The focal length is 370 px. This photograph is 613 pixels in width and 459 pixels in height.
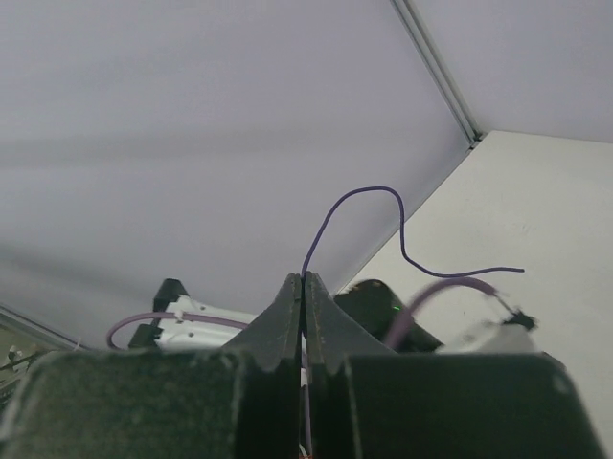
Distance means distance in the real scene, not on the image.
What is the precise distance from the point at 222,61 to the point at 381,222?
548 millimetres

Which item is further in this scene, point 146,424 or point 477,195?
point 477,195

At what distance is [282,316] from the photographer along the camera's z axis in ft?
0.319

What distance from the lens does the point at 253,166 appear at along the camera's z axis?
0.808 m

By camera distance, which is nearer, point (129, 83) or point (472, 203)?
point (129, 83)

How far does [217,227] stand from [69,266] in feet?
0.981

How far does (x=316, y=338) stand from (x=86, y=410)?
56 millimetres

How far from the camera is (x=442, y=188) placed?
36.64 inches

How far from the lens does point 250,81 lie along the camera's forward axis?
746 millimetres

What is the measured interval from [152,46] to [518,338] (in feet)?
2.340

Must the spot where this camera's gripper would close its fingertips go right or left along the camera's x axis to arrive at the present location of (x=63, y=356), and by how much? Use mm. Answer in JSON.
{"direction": "left", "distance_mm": 21}

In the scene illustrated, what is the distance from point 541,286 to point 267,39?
0.674 m

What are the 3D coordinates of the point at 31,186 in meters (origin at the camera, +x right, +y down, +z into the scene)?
(-0.495, -0.085, 0.662)

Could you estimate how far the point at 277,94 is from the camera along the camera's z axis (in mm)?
774

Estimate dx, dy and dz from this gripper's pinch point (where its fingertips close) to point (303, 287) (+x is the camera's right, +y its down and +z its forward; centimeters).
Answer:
(0.0, 0.0, -2.6)

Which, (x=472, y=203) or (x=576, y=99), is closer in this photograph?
(x=576, y=99)

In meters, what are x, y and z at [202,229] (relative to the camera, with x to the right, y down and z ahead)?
(-0.229, -0.012, 0.812)

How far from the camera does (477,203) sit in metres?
0.826

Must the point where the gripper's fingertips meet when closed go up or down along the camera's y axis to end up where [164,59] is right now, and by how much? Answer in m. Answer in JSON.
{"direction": "up", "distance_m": 0.336}

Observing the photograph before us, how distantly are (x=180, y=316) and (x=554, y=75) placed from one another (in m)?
0.753

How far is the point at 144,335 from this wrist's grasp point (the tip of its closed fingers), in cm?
33.5

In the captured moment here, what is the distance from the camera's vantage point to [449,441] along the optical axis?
0.095 feet

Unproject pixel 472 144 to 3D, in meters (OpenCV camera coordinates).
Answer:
(0.448, -0.244, 1.010)

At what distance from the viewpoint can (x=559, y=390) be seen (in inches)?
1.24

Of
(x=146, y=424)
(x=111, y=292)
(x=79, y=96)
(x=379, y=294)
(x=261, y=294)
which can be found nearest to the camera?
(x=146, y=424)

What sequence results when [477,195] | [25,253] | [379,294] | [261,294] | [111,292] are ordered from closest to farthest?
[379,294], [25,253], [111,292], [477,195], [261,294]

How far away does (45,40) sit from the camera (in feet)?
1.971
